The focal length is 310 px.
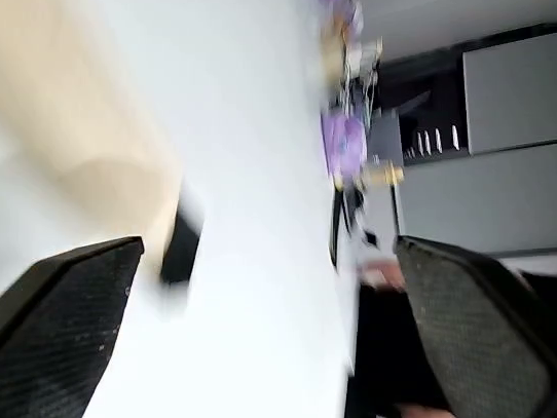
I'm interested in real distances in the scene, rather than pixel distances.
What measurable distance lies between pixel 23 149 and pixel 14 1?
4.9 centimetres

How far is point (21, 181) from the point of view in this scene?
0.097 metres

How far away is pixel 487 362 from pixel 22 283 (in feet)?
0.308

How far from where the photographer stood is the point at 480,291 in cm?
6.2

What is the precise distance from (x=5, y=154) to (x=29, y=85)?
0.083 ft

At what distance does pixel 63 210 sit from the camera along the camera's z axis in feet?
0.351

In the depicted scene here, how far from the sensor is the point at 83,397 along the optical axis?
70mm

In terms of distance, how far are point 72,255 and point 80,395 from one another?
3.2 cm

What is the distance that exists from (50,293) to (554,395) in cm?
8.8

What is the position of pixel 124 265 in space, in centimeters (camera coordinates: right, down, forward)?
(-4.5, 1.7, 9.1)

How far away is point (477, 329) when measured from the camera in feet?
0.207

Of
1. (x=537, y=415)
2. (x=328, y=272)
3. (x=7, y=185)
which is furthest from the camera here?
(x=328, y=272)

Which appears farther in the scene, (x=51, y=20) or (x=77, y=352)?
(x=51, y=20)

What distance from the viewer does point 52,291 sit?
6.1 cm

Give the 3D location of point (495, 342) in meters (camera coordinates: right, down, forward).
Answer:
(0.041, 0.025, 0.058)

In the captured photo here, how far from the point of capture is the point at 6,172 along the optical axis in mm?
94

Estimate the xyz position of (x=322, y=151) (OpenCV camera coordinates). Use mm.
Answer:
(88, -115, 634)

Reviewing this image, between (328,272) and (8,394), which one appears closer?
(8,394)

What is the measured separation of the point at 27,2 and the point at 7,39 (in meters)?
0.017

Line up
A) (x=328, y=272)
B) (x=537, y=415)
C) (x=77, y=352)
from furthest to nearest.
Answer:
(x=328, y=272), (x=77, y=352), (x=537, y=415)

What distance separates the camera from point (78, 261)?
7.0 centimetres

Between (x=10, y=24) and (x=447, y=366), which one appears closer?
(x=447, y=366)

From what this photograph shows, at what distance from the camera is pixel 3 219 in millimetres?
91
